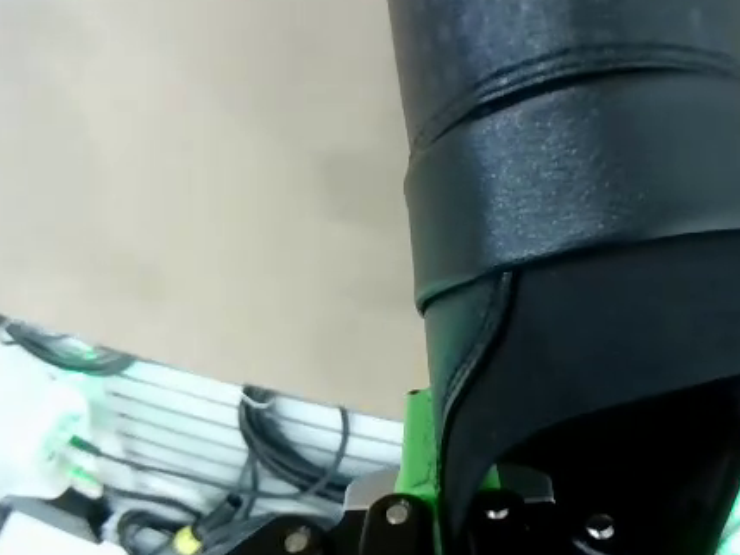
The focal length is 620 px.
The shoe located at (x=580, y=124) and the spot at (x=482, y=414): distance?
[a] 1.2 in
[b] 1.7 in
[c] 0.9 in
Answer:
[b] 1.7 in
Find the depth of the shoe located at (x=580, y=124).
[a] 3.1 in
[b] 5.3 in
Answer:
[a] 3.1 in
what is distance of the spot at (x=727, y=45) to the camera
[a] 0.9 in
[b] 1.6 in
[c] 3.0 in
Answer:
[c] 3.0 in
How far is the spot at (x=509, y=83) from where the picture was taken?
[a] 1.6 in
[b] 3.3 in
Answer:
[b] 3.3 in
Quick one: depth of the spot at (x=482, y=414)?
[a] 1.1 in
[b] 3.6 in
[c] 2.0 in
Answer:
[b] 3.6 in
Tell me if the spot at (x=247, y=157) is nearer to the camera than 20 in.
[a] Yes
[b] No
Answer:
[a] Yes
camera to the spot at (x=716, y=47) distance pls
[a] 6.0 in
[b] 0.7 in
[c] 1.5 in
[d] 3.0 in
Answer:
[d] 3.0 in
Camera-to-spot at (x=23, y=102) range?
[a] 7.5 in
[b] 15.1 in
[c] 5.2 in
[d] 10.6 in
Answer:
[d] 10.6 in
